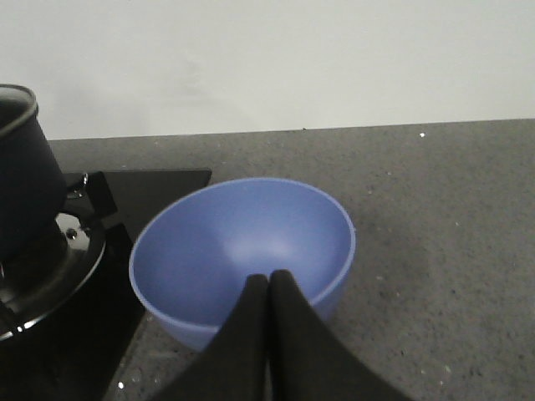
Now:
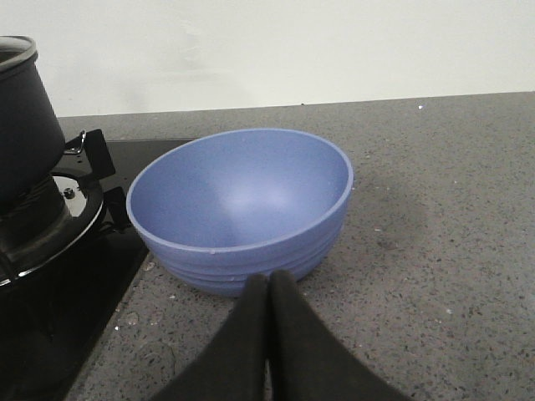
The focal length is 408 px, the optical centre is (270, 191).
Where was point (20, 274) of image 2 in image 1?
[25, 325]
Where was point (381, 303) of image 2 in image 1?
[382, 362]
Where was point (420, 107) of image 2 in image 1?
[422, 135]
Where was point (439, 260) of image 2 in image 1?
[440, 313]
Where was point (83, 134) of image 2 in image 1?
[84, 178]
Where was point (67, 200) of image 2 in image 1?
[70, 241]
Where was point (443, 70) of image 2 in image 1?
[445, 96]
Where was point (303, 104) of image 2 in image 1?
[304, 129]
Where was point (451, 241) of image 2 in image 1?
[453, 291]
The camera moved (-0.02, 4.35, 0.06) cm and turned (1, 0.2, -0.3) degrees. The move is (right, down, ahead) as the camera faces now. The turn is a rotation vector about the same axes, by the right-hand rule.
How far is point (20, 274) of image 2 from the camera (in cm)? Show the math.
Same point in image 1: (25, 325)
Lens distortion: small
Without the rotation = (25, 325) rotated by (-1, -0.2, 0.3) degrees = (21, 332)
Shift in y = 332 - 274 = 58 px
Pixels from centre = 332 - 191 = 141 px
Depth = (focal length * move down - pixels from centre * move ahead) / shift = (408 * 4.35 - 141 * 0.06) / 58 = (1774.8 - 8.46) / 58 = 1766.34 / 58 = 30.5 cm
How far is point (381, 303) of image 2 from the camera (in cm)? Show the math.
Same point in image 1: (382, 362)
Lens distortion: small
Without the rotation = (382, 362) rotated by (-1, -0.2, 0.3) degrees = (380, 371)
Shift in y = 371 - 303 = 68 px
Pixels from centre = 371 - 191 = 180 px
Depth = (focal length * move down - pixels from centre * move ahead) / shift = (408 * 4.35 - 180 * 0.06) / 68 = (1774.8 - 10.8) / 68 = 1764 / 68 = 25.9 cm
